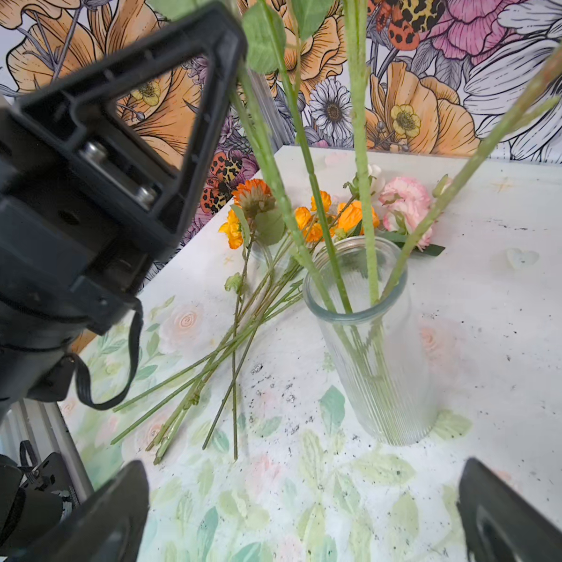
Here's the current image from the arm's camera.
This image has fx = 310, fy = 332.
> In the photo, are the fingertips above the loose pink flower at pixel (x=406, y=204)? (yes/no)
no
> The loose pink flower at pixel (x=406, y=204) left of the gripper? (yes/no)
no
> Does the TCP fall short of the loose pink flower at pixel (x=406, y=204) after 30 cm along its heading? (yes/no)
yes
